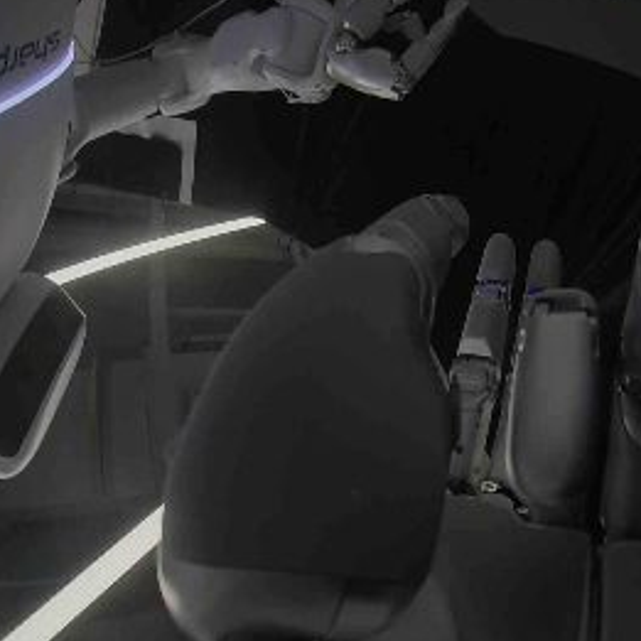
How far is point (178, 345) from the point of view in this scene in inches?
100.88

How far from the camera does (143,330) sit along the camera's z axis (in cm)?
230.9

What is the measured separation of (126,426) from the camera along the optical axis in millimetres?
2047

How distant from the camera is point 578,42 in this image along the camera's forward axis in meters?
0.325

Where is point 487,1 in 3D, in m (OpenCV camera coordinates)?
(0.280, -0.485, 0.450)

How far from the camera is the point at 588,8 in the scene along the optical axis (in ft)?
0.749

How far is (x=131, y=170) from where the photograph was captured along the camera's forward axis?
5.073 feet

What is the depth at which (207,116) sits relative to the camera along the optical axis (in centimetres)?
138.9

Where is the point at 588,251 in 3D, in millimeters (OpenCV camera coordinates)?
(915, -191, 882)

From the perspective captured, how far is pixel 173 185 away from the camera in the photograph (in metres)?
1.602

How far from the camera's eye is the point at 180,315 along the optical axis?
8.591 ft

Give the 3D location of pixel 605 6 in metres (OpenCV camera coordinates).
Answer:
(0.281, -0.276, 0.196)

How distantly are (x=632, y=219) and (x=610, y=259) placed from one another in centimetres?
12.8
